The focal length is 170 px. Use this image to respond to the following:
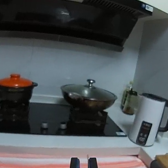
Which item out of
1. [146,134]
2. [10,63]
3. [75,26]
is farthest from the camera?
[10,63]

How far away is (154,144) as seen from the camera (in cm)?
78.1

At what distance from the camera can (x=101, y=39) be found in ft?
3.583

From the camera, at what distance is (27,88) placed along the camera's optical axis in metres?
0.832

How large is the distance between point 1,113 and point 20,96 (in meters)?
0.131

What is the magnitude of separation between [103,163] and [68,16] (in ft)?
2.659

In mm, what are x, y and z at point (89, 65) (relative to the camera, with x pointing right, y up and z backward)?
(36, 136, -1216)

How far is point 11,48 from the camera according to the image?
105.5 cm

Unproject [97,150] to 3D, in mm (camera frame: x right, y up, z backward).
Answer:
(60, -283, -681)

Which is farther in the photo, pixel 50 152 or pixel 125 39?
pixel 125 39

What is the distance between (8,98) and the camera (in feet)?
2.611

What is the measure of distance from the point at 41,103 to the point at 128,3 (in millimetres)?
815

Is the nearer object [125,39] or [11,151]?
[11,151]

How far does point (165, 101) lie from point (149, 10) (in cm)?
50.6

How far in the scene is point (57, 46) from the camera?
44.63 inches

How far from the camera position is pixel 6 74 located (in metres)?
1.080

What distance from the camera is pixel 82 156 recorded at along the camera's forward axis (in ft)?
2.184
